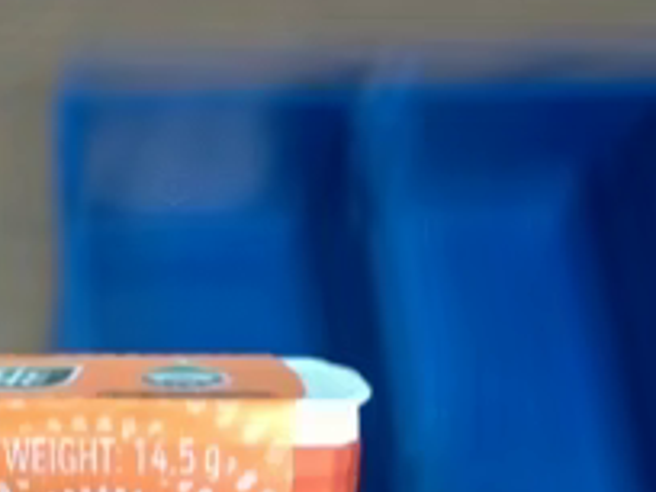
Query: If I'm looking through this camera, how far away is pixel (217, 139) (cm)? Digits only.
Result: 35.6
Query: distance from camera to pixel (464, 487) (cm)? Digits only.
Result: 36.4
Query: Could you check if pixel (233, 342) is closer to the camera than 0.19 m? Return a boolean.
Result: false
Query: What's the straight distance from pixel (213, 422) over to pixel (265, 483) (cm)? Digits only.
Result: 0.6
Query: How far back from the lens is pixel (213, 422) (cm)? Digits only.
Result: 7.6
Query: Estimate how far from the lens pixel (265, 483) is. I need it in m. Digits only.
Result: 0.077
